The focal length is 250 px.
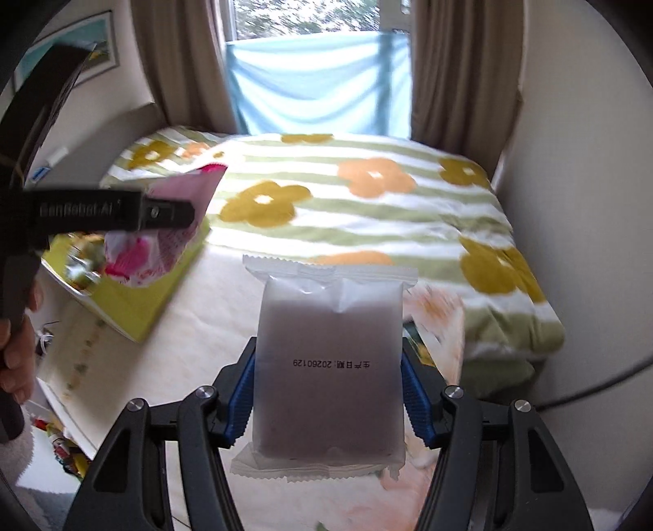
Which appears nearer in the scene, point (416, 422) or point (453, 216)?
point (416, 422)

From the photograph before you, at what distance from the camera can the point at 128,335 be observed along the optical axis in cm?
25.9

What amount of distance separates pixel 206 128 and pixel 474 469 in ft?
6.123

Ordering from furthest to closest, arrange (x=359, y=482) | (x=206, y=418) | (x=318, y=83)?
(x=318, y=83) → (x=359, y=482) → (x=206, y=418)

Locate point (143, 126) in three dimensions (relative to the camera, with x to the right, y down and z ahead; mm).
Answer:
(-1161, -968, 1043)

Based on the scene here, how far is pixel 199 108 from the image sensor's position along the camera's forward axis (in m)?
1.230

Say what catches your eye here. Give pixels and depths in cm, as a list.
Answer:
- cream bedding (211,309): 32.6 cm
- carton (134,302): 25.9 cm

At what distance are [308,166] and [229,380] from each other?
937 mm

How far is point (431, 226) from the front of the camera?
0.680 m

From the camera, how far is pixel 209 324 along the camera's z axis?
1.021 feet

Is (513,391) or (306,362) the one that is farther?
(513,391)

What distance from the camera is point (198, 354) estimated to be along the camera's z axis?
0.285 metres

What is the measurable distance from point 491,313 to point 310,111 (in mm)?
1392

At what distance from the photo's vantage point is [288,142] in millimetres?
1030

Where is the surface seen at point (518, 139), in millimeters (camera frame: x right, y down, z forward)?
(845, -619, 733)

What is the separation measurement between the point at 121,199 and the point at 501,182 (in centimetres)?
135.1

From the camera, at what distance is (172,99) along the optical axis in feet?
3.453

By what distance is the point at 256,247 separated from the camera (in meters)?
0.641
